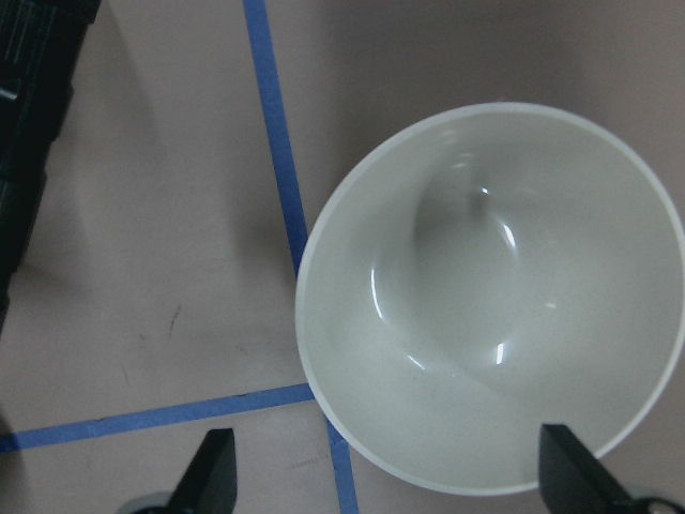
How far away is the bowl at (488, 300) from the hand's fingertips, in millimeters? 119 mm
